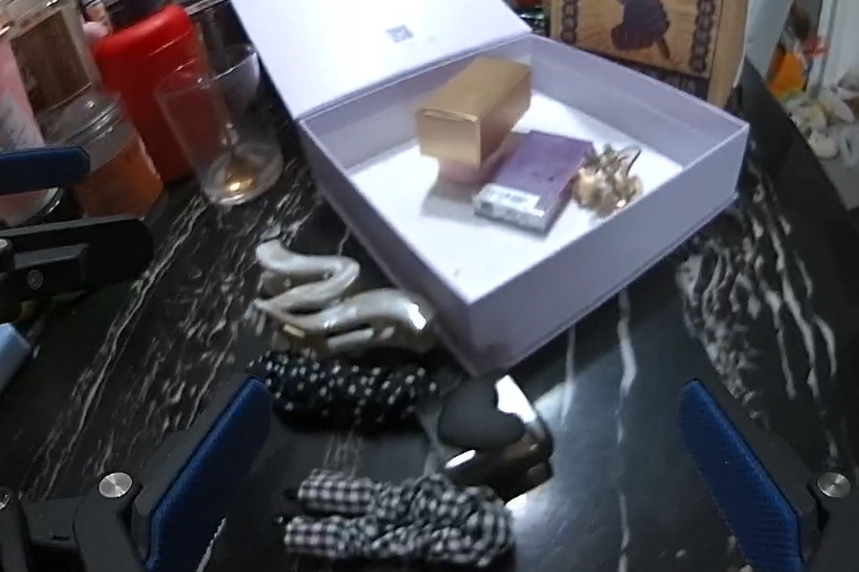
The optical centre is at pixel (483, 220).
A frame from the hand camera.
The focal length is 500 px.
Could you estimate the x, y, z coordinates of the black-and-white gingham scrunchie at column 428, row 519 relative to the camera? I'd like them in inches, and the axes are x right, y down, z forward. [-0.7, 4.3, 6.4]
